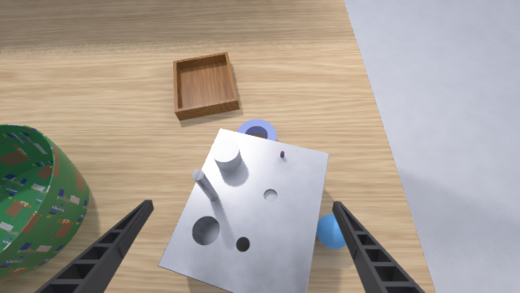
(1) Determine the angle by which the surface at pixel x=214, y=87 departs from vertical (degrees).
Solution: 90°.
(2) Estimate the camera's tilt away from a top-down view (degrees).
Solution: 30°.
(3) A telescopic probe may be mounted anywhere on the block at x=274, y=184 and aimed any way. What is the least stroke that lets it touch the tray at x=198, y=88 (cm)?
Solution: 8 centimetres.
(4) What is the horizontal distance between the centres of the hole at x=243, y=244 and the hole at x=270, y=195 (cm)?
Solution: 5 centimetres.
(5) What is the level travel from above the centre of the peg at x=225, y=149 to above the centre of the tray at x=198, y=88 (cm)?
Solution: 18 centimetres.
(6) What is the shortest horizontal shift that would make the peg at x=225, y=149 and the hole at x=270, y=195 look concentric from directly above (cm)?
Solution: 6 centimetres.
